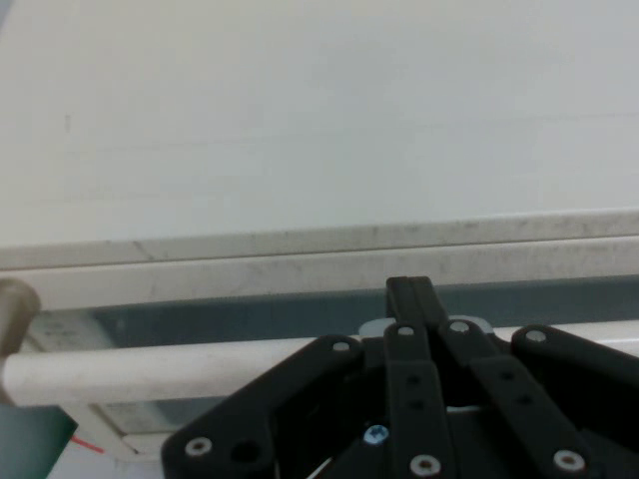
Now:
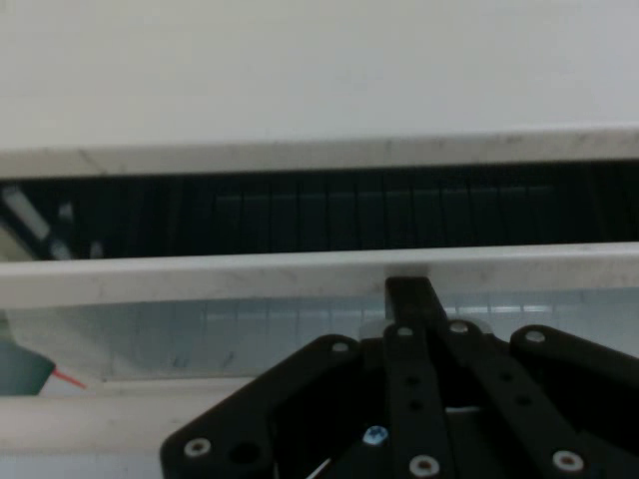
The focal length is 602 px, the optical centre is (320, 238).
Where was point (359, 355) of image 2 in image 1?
on the gripper
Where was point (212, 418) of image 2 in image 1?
on the gripper
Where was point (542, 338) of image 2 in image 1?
on the gripper
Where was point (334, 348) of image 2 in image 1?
on the gripper
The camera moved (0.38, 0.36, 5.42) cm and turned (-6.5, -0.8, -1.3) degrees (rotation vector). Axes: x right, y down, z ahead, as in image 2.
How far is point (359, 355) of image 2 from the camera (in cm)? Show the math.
In image 1: it moves with the camera, so can't triangulate
Depth ≈ 14.0 cm
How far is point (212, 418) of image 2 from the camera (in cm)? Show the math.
In image 1: it moves with the camera, so can't triangulate
Depth ≈ 11.7 cm
